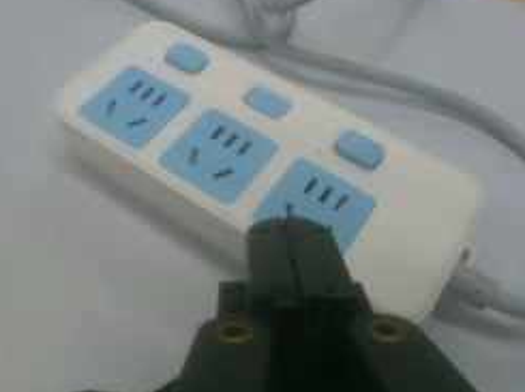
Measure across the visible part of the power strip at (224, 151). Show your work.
Real size: about 16.6 cm
Edges: (75, 77), (454, 266)
Size in pixels = sqrt((454 - 75)^2 + (266 - 77)^2) = 424 px
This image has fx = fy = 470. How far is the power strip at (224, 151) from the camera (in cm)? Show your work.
Distance = focal length * real size / size in pixels = 470 * 16.6 / 424 = 18.4 cm
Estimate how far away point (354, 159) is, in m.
0.176
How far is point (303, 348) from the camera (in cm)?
8.0
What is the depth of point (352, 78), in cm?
23.9
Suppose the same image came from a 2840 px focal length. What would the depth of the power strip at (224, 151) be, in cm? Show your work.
Distance = focal length * real size / size in pixels = 2840 * 16.6 / 424 = 111.2 cm
